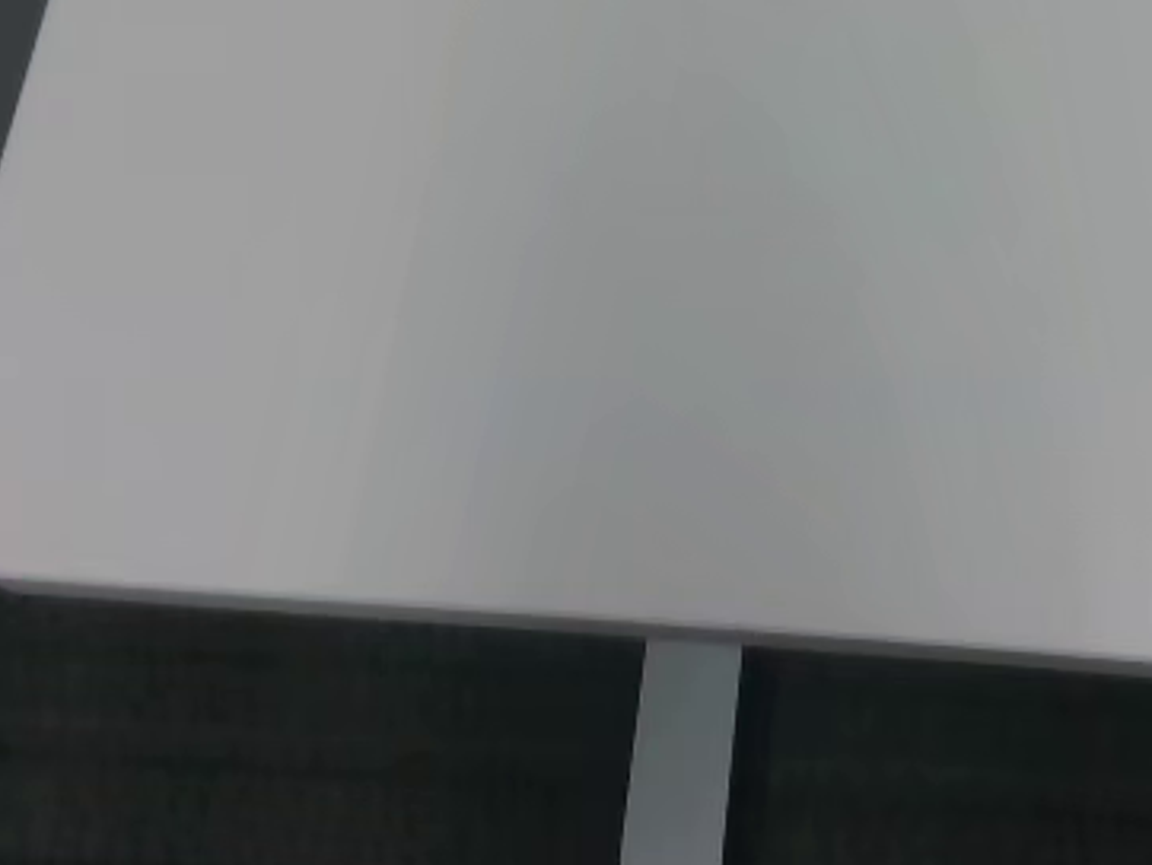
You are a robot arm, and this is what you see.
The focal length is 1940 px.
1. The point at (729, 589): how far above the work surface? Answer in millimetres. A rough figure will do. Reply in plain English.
The point at (729, 589) is 0 millimetres above the work surface.
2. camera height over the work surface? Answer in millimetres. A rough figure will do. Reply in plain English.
The lens's height over the work surface is 485 millimetres.
